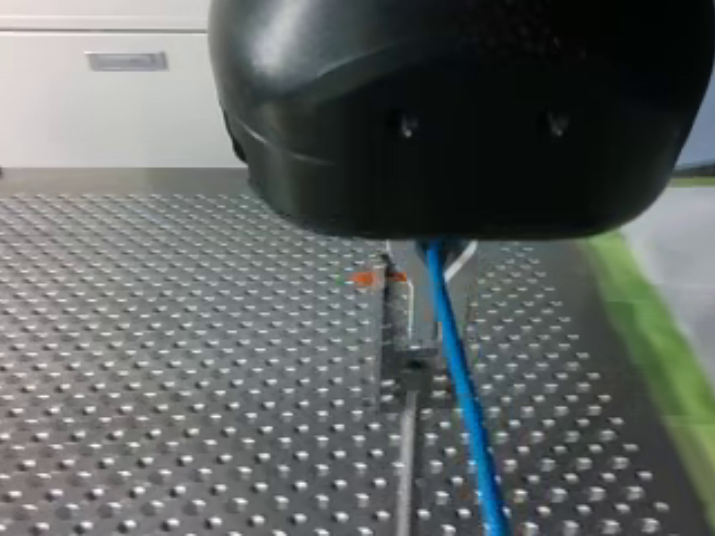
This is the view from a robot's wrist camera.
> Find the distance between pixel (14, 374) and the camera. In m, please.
0.42
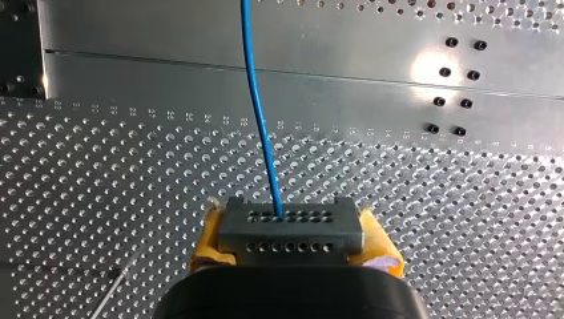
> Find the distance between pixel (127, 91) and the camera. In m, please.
0.43
